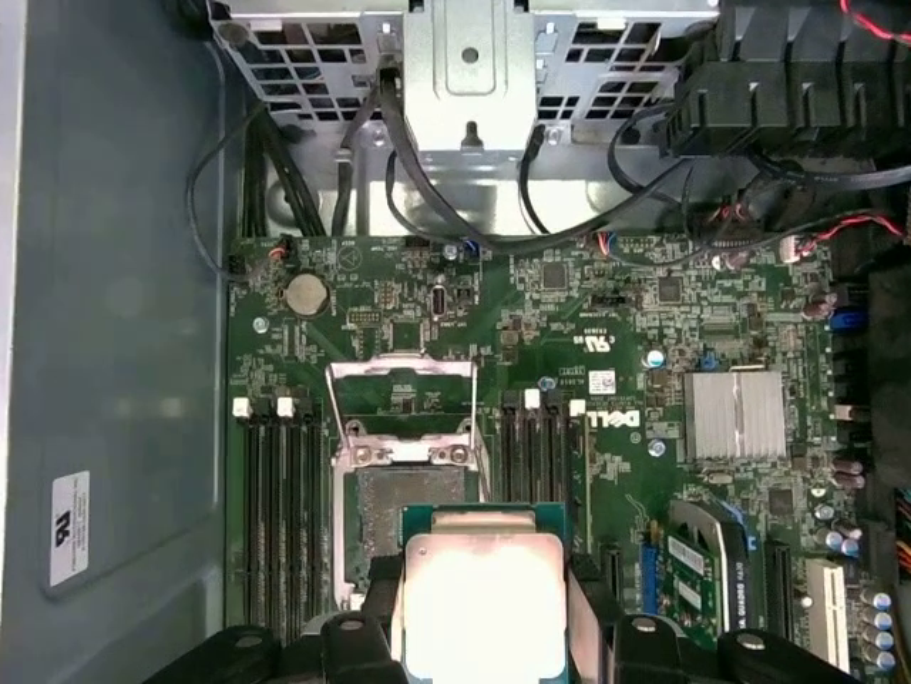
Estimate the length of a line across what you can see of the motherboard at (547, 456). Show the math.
Real span ≈ 30.5 cm
Edge pixels: (227, 447), (859, 465)
Apparent span = √((859 - 227)² + (465 - 447)²) = 632 px
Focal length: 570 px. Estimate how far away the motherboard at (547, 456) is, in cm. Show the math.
Depth = focal length × real span / apparent span = 570 × 30.5 / 632 = 27.5 cm
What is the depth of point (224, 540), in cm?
27.3
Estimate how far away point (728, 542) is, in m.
0.208
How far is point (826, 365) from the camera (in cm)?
28.1
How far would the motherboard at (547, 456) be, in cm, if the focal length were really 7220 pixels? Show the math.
Depth = focal length × real span / apparent span = 7220 × 30.5 / 632 = 348.4 cm
